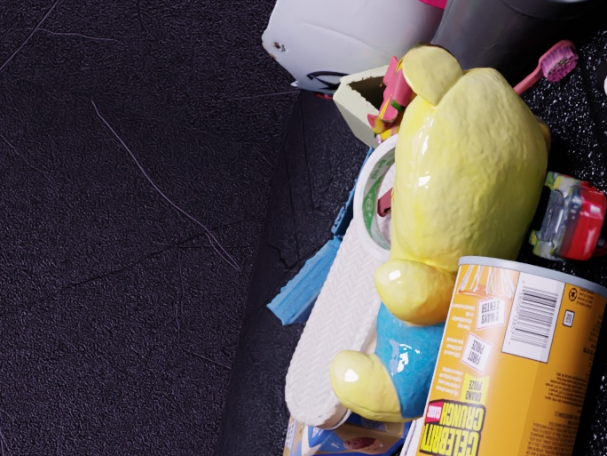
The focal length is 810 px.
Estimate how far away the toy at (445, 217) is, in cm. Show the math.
Edges: (484, 69), (402, 424)
Physical span ≈ 21.4 cm
Span in pixels = √((484 - 402)² + (424 - 69)²) = 364 px
Depth = focal length · physical span / span in pixels = 810 · 21.4 / 364 = 47.6 cm
